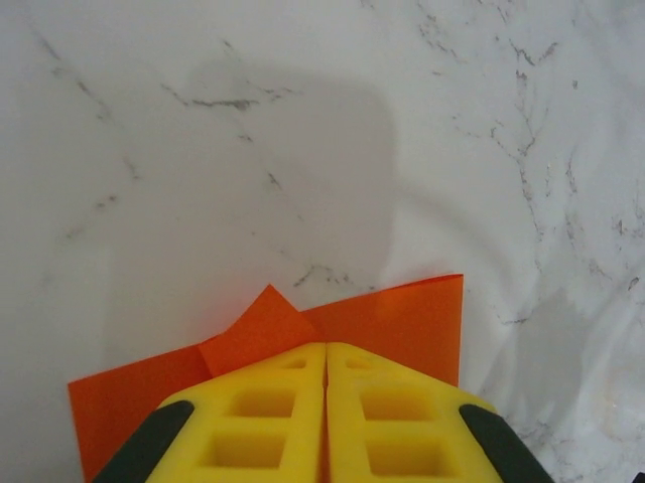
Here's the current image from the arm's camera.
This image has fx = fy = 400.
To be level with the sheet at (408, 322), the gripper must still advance 16 mm.
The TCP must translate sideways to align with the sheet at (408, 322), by 23 mm right.
